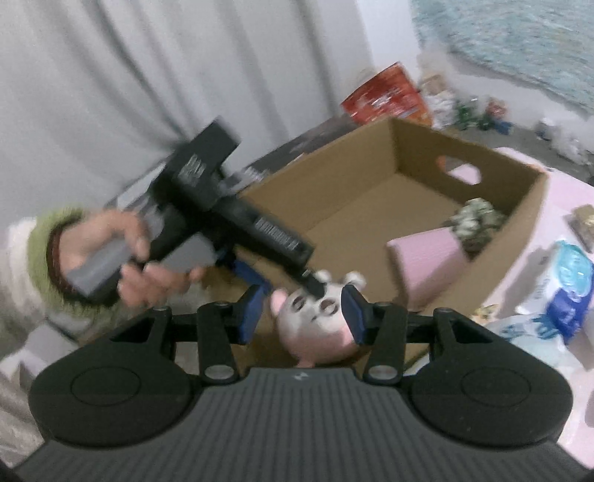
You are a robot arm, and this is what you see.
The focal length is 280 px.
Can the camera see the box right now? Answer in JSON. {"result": true}
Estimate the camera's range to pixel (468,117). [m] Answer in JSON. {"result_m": 1.442}
